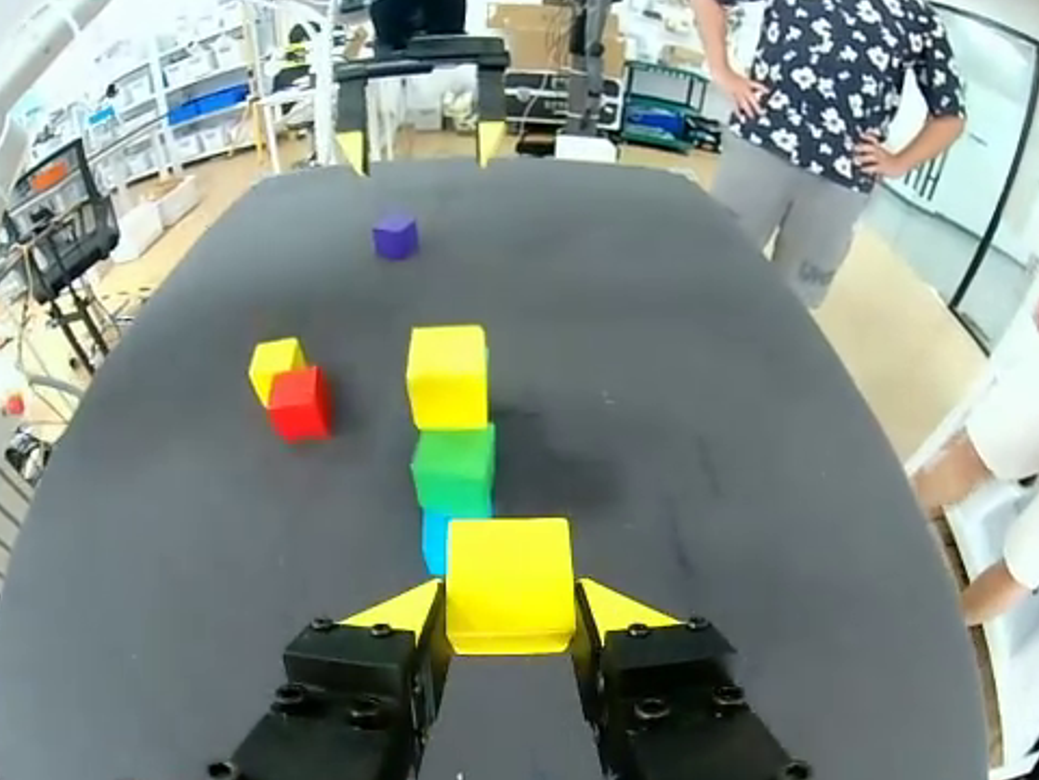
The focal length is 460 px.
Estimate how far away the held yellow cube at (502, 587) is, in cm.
10.8
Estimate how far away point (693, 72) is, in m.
2.770
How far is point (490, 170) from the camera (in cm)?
55.6
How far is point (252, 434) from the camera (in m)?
0.254
